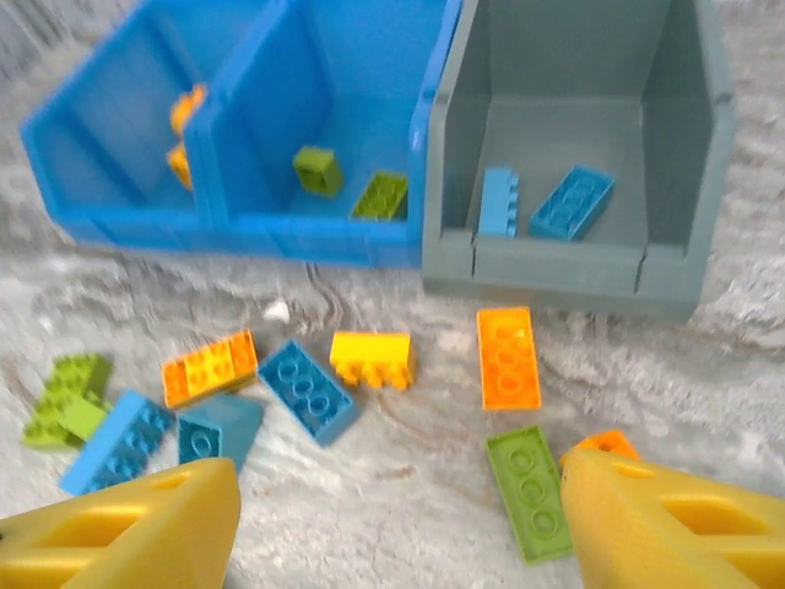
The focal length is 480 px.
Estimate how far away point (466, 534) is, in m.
0.252
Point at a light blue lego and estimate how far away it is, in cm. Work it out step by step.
Pixel: (566, 217)
Opposite edges: (554, 191), (592, 224)
Size in the image = sqrt((592 - 554)^2 + (224 - 191)^2) = 50 px
Physical size ≈ 3.6 cm
Distance from the camera = focal length * physical size / size in the image = 480 * 3.6 / 50 = 34.6 cm
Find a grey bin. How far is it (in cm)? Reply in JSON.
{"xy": [615, 86], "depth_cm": 40.6}
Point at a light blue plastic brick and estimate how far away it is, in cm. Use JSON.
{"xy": [325, 410], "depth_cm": 28.1}
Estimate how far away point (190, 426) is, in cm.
28.2
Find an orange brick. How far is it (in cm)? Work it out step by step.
Pixel: (508, 355)
Opposite edges: (479, 361), (535, 357)
Size in the image = sqrt((535 - 479)^2 + (361 - 357)^2) = 56 px
Physical size ≈ 3.2 cm
Distance from the camera = focal length * physical size / size in the image = 480 * 3.2 / 56 = 27.4 cm
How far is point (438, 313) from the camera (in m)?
0.331
